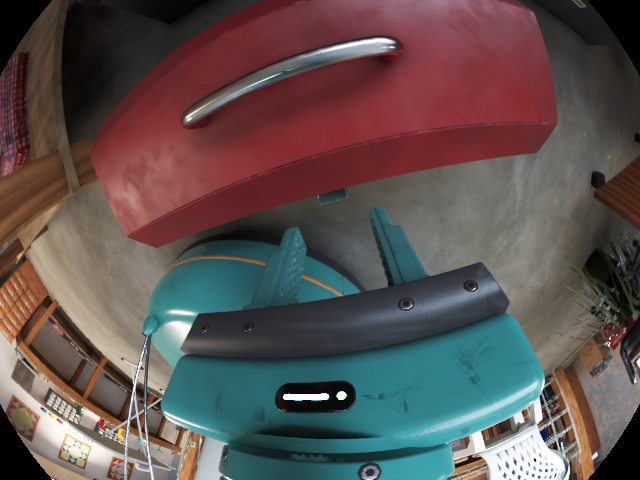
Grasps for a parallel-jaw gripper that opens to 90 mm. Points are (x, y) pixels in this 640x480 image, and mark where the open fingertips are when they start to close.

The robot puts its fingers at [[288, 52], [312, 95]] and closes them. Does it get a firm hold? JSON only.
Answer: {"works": true}

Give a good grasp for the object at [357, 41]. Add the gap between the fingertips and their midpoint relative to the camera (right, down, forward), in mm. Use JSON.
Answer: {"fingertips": [[278, 54], [295, 102]], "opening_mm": 34, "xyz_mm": [-19, -95, 101]}

